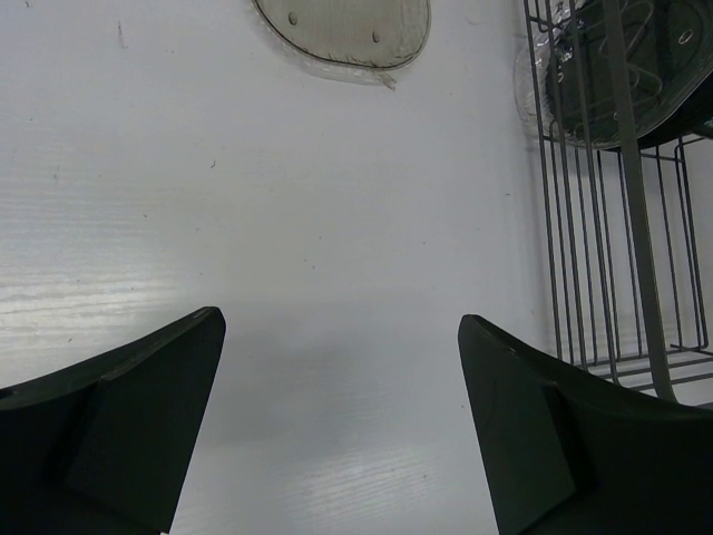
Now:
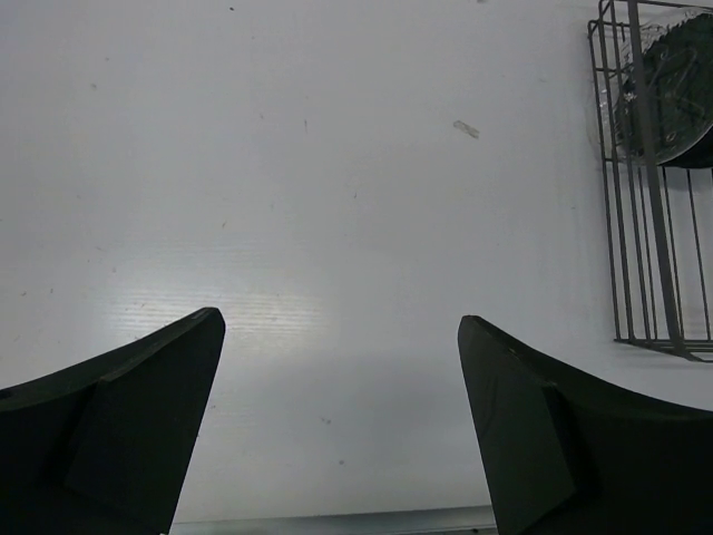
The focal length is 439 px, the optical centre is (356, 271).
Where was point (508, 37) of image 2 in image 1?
out of view
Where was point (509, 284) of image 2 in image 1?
[439, 301]
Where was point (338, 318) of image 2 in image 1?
hidden
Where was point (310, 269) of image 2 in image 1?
[133, 294]
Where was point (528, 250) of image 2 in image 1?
[460, 252]
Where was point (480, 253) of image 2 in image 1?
[402, 258]
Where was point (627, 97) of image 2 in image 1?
[563, 58]
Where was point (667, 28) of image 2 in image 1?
out of view
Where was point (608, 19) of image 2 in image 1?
out of view
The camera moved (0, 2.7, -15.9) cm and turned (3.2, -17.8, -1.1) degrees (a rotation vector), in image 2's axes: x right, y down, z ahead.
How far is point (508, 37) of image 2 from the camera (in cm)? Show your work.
In image 1: out of view, so can't triangulate
Depth ~ 50.0 cm
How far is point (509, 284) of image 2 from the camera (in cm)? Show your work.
In image 1: (439, 301)
Lens distortion: small
Corrected for the turn = (439, 301) rotated by (-3.2, 17.8, 1.1) degrees = (595, 334)
Disparity in x = 595 - 509 = 86 px
Pixels from centre = 595 - 356 = 239 px
Depth = (focal length * move right - pixels from centre * move ahead) / disparity = (439 * 0 - 239 * (-15.9)) / 86 = (0 - (-3800.1)) / 86 = 3800.1 / 86 = 44.2 cm
